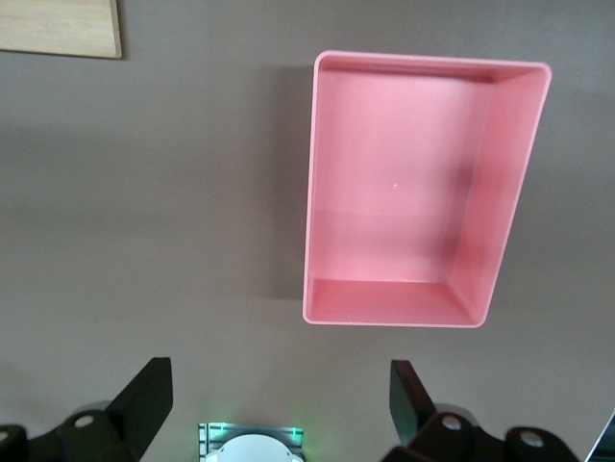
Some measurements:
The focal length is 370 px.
Which has the larger depth value, pixel <103, 349> or pixel <302, 115>? -> Pixel <103, 349>
Is pixel <275, 108> nearer the camera than pixel <64, 342> is? Yes or no? -> Yes
Can you estimate how far pixel <64, 342> is from pixel <302, 115> (meters)? -> Around 0.53m
Compare pixel <49, 136> with pixel <146, 406>: which one is closer to the camera? -> Pixel <146, 406>
What's the distance to pixel <317, 163> from the camera position (meters)? -> Around 0.50m
